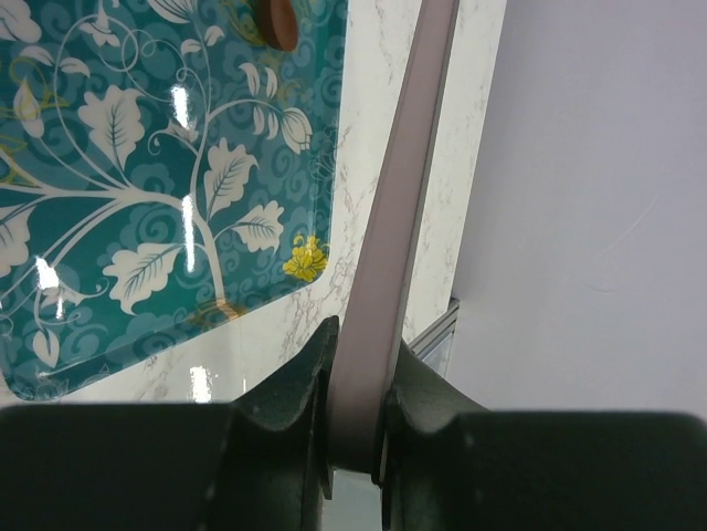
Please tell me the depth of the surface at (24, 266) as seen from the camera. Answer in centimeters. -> 22.2 cm
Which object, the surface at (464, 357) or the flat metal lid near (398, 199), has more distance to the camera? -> the surface at (464, 357)
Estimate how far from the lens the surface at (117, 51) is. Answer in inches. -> 8.9 in
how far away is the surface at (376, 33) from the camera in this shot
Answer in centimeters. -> 41.0 cm
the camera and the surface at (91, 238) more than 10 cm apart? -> yes
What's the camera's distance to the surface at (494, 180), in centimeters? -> 78.3 cm
